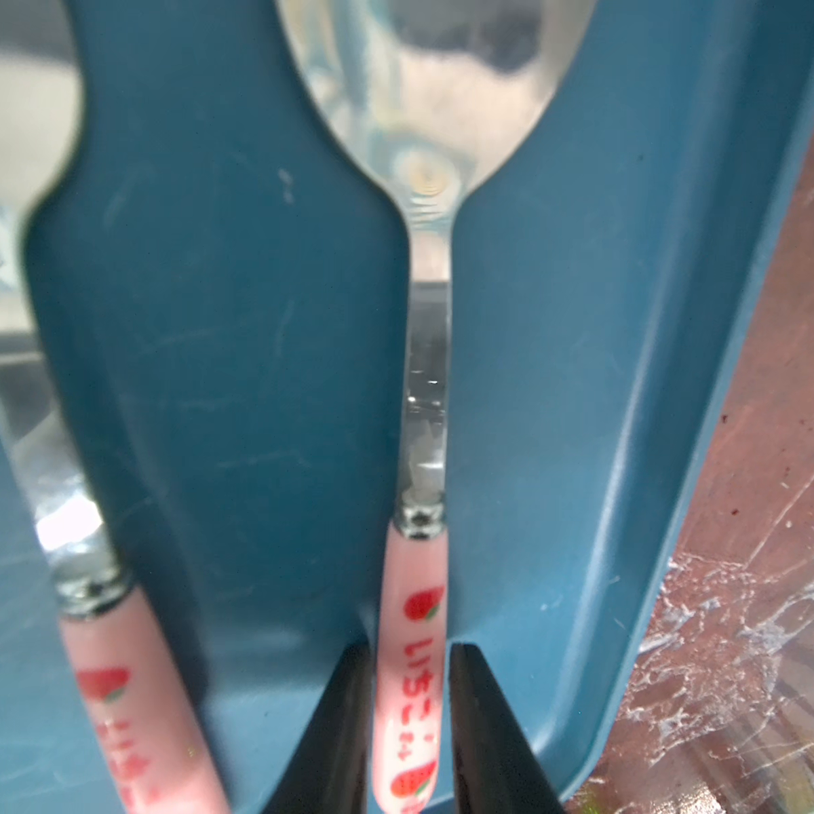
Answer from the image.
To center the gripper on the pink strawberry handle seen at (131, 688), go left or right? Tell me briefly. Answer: The pink strawberry handle seen at (131, 688) lies to the gripper's left.
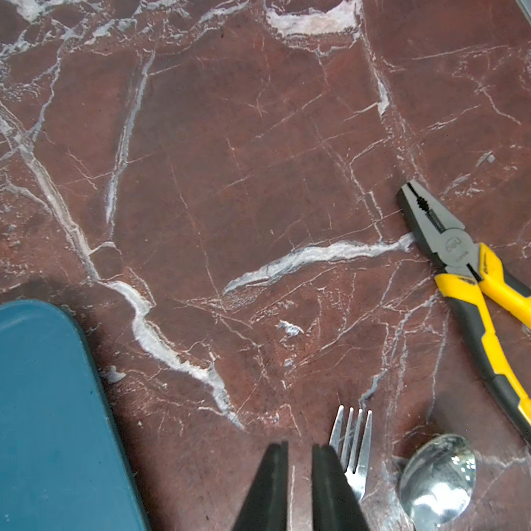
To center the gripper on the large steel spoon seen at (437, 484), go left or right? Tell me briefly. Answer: The large steel spoon seen at (437, 484) lies to the gripper's right.
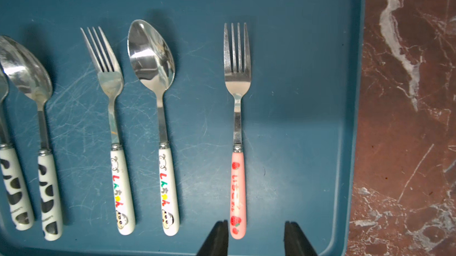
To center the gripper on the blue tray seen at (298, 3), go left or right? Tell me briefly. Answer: The blue tray seen at (298, 3) lies to the gripper's right.
